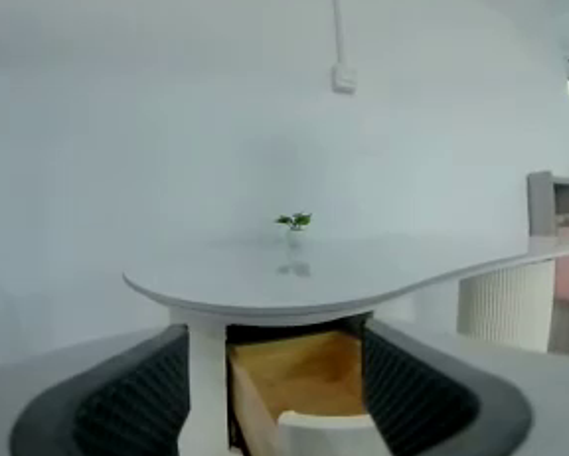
1. What distance is pixel x=386, y=89 from the camera at?
About 1047 millimeters.
2. What distance is the open drawer at x=311, y=441 from the camera at?
About 218 millimeters.
3. What distance is pixel x=28, y=194 from the camera at?
About 718 millimeters.
4. What distance is pixel x=2, y=204 from the camera at?
About 694 millimeters.
5. What distance is pixel x=352, y=81 from the camera at?
About 974 millimeters.
6. What distance is pixel x=441, y=164 from the camera at?
About 1136 millimeters.
7. How far does the camera sit from pixel x=514, y=99?
About 1309 millimeters.
8. If you measured straight from the open drawer at x=311, y=441 to pixel x=514, y=99 with a ruler, what would you get?
About 1854 millimeters.
